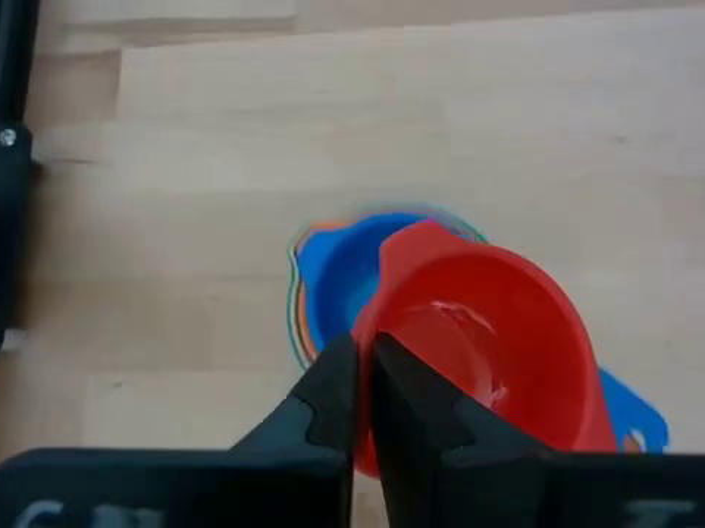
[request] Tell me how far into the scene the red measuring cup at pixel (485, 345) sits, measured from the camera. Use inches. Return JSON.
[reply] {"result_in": 5.4}
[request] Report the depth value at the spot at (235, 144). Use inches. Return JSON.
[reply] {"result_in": 10.3}
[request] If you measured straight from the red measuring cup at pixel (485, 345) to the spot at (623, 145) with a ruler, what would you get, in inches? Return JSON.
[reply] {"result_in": 6.8}
